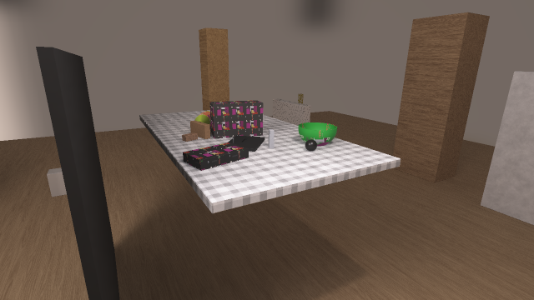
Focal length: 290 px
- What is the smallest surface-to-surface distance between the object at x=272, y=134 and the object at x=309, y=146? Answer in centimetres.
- 11.3 cm
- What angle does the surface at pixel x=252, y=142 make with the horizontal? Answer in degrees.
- 0 degrees
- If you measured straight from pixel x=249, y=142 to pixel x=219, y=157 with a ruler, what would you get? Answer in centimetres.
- 23.9 cm
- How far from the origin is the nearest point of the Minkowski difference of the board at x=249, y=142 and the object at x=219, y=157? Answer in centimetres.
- 1.2 cm
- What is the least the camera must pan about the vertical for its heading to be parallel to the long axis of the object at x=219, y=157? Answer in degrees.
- 46 degrees
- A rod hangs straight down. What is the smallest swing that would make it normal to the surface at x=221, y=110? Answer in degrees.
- 90 degrees
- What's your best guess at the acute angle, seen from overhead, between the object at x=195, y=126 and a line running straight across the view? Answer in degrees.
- 46 degrees
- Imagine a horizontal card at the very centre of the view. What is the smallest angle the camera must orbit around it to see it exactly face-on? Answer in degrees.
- 73 degrees
